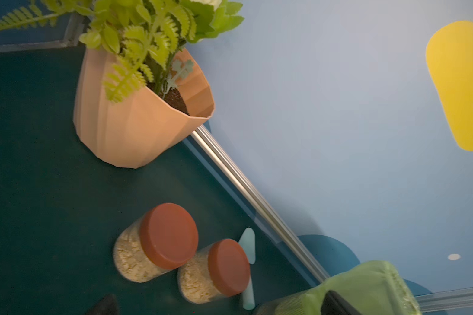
If you stood where the camera is, facing the same way, which way, left or right, would you turn your head to look straight at the jar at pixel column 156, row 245?
Answer: left
Say the jar is blown leftward. Does it drift toward the edge or the middle of the image?
Answer: the edge
